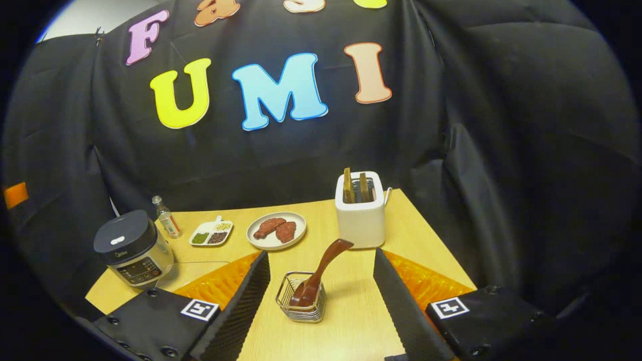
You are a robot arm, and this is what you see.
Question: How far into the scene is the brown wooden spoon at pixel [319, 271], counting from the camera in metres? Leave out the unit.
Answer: 0.378

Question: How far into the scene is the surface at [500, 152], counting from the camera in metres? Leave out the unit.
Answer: 0.614

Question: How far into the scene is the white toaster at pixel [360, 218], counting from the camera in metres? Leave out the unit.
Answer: 0.525

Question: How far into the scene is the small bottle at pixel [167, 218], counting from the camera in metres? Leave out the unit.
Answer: 0.673

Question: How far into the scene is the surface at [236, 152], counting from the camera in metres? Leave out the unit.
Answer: 0.925

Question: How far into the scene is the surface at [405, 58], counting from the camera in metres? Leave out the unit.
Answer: 0.830

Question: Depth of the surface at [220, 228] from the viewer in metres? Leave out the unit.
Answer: 0.751

